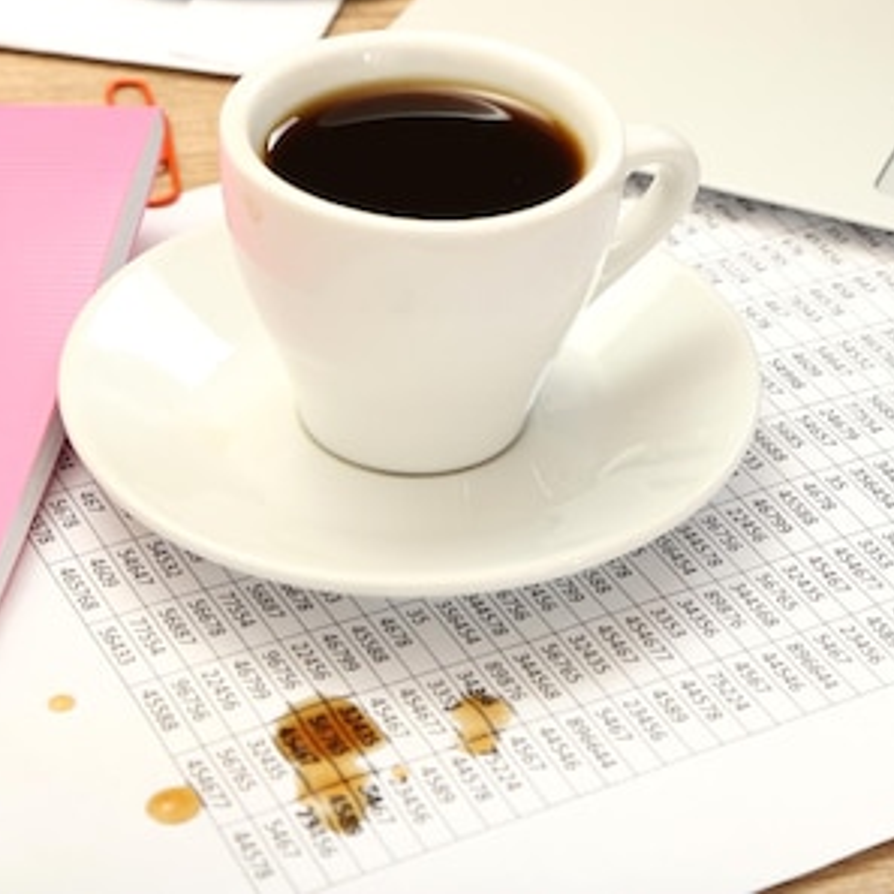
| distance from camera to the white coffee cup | 54 cm |
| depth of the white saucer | 55 cm |
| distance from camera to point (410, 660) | 55 cm |
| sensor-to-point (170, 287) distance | 60 cm |
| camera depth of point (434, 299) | 54 cm |
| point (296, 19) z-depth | 73 cm |
